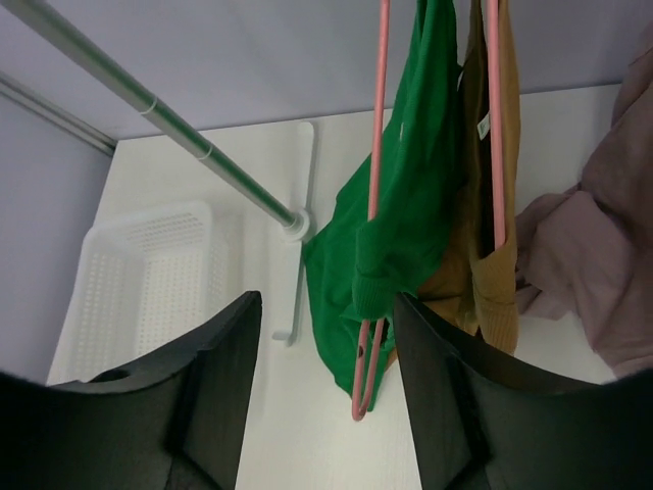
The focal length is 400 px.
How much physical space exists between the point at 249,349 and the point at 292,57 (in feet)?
1.741

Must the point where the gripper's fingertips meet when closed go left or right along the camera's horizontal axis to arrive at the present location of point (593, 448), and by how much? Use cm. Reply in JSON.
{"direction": "right", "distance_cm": 3.0}

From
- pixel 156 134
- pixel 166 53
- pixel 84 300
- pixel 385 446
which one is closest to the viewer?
pixel 385 446

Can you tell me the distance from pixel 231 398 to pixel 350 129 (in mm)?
613

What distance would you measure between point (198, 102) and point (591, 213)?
626 mm

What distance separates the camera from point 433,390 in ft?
0.312

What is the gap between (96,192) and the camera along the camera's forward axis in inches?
34.93

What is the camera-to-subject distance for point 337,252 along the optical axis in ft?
1.883

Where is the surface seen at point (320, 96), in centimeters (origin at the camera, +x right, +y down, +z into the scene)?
(-1.6, -24.7, 64.5)

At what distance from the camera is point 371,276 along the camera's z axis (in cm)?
20.2

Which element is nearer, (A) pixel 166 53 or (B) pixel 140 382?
(B) pixel 140 382

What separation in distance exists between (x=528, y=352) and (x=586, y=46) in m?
0.380

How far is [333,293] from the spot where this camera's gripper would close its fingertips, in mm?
417

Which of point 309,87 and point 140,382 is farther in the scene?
point 309,87

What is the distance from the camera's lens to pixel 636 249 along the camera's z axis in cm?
40.9

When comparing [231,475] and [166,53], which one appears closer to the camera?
[231,475]

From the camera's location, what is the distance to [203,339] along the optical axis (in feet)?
0.320

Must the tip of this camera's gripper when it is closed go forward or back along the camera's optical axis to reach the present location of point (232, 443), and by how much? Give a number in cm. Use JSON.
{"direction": "back", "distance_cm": 4.2}

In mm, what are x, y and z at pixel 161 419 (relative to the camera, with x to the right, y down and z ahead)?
(-27, 27, 64)

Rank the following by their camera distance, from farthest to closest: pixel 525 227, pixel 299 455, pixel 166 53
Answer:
pixel 166 53 > pixel 299 455 > pixel 525 227

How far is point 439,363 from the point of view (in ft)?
0.294

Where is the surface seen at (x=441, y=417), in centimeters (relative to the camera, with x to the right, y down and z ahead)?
(2.5, 3.7, 8.9)

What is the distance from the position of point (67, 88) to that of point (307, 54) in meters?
0.467

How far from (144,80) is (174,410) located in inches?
28.30

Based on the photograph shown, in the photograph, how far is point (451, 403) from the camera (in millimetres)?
81

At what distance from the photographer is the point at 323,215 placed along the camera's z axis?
0.637 metres

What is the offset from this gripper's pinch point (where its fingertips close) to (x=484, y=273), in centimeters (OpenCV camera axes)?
(7.3, -0.8, 3.5)
